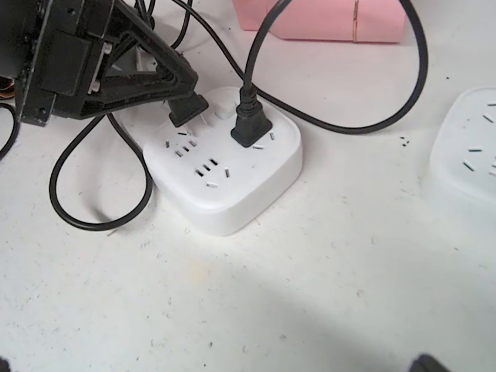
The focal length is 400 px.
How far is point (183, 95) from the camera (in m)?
0.26
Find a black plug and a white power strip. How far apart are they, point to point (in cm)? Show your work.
Black plug: pixel (254, 123), depth ≈ 27.2 cm
White power strip: pixel (222, 179), depth ≈ 26.2 cm
Offset across the image ≈ 4.2 cm
Depth offset = 27.2 − 26.2 = 1.0 cm
Straight-line distance = √(offset across the image² + depth offset²) = √(4.2² + 1.0²) = 4.3 cm
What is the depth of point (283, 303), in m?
0.23
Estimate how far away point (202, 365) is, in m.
0.22
